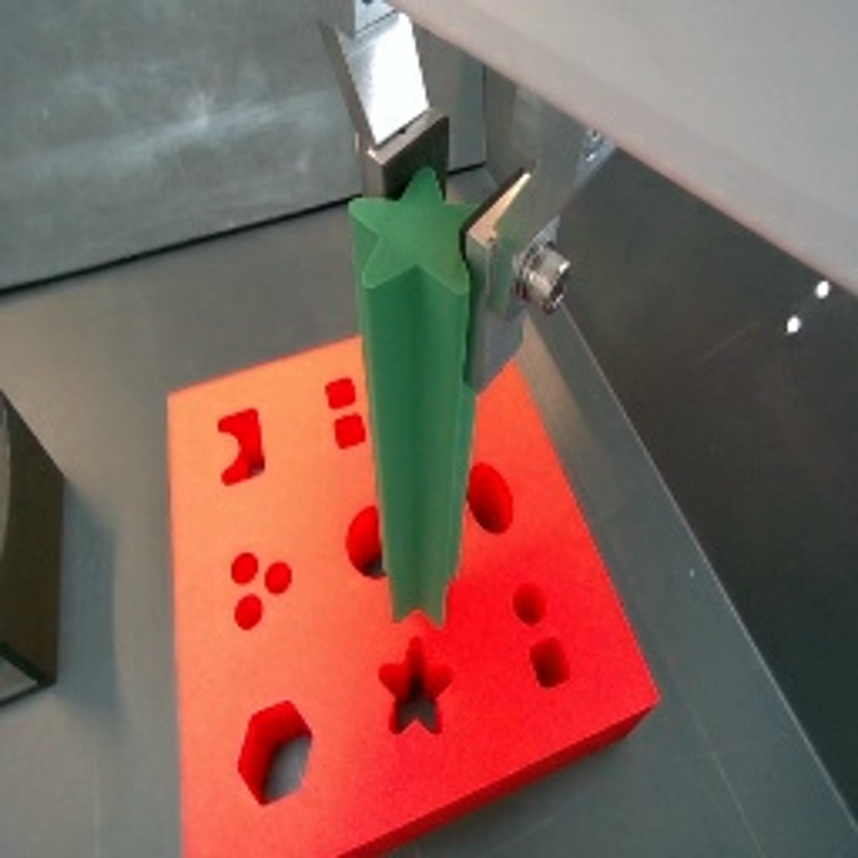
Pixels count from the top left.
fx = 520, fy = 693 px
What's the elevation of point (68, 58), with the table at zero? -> 101 mm
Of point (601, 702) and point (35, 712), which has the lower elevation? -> point (35, 712)
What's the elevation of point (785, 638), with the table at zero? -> 20 mm
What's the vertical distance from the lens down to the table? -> 313 mm
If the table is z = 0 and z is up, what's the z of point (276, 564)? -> 48 mm
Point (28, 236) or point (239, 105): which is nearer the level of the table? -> point (28, 236)
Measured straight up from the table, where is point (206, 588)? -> 49 mm
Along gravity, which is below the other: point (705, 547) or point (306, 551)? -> point (705, 547)
